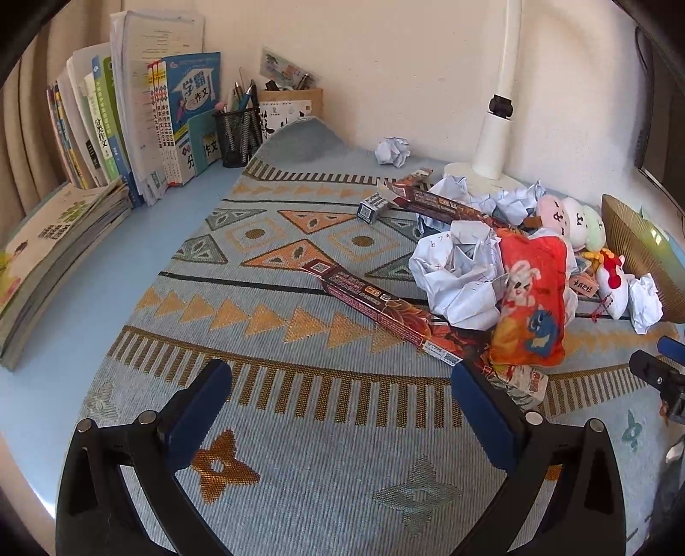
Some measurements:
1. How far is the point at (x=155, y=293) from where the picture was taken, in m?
The point at (x=155, y=293) sits about 0.178 metres away.
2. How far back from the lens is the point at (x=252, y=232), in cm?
Depth: 23.6 centimetres.
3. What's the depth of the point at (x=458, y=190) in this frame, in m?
It's roughly 0.217 metres from the lens.
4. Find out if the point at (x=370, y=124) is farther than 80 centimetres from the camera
no
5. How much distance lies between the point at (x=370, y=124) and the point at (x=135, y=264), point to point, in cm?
Around 38.9 centimetres.
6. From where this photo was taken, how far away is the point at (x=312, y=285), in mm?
The depth is 189 millimetres.
